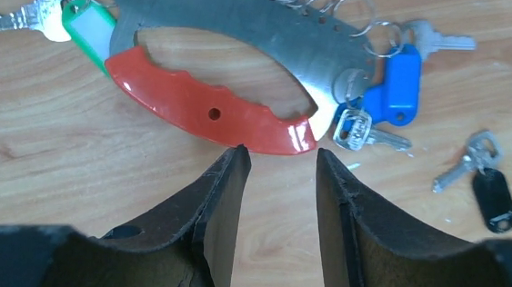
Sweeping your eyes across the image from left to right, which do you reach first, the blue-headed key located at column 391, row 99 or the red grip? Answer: The red grip
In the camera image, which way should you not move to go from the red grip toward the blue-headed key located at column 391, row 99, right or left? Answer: Left
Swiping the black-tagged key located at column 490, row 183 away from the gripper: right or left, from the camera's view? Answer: Right
